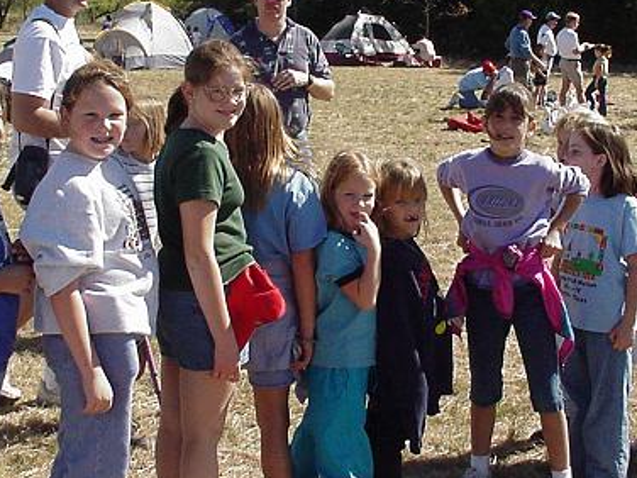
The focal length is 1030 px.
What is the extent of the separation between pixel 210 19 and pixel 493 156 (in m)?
33.9

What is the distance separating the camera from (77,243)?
2.77 metres

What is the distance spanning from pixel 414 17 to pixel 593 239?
3523 centimetres

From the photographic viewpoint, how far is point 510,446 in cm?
447

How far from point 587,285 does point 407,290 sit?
0.82m

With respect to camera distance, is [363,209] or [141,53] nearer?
[363,209]

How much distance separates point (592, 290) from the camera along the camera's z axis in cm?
393

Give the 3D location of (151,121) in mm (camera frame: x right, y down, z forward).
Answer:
(-641, -453, 3947)

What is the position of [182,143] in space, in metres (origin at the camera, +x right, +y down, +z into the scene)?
(-0.40, -0.28, 3.01)

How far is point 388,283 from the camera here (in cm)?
354

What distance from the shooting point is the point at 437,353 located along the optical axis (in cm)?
363

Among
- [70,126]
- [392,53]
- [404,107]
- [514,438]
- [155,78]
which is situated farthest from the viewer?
[392,53]

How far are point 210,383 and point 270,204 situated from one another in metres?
0.60

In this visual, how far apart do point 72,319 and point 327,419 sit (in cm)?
105

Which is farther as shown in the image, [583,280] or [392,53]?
[392,53]

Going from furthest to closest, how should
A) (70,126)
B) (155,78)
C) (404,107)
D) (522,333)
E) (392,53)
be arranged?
1. (392,53)
2. (155,78)
3. (404,107)
4. (522,333)
5. (70,126)

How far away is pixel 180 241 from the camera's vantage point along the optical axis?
3078 mm

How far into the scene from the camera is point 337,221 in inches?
133

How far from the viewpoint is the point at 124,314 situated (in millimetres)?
2888

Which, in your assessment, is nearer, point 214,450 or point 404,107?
point 214,450

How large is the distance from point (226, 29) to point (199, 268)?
104 ft

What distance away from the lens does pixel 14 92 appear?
3.85m

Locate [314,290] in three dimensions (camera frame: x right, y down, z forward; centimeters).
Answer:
(-1, 17, 335)
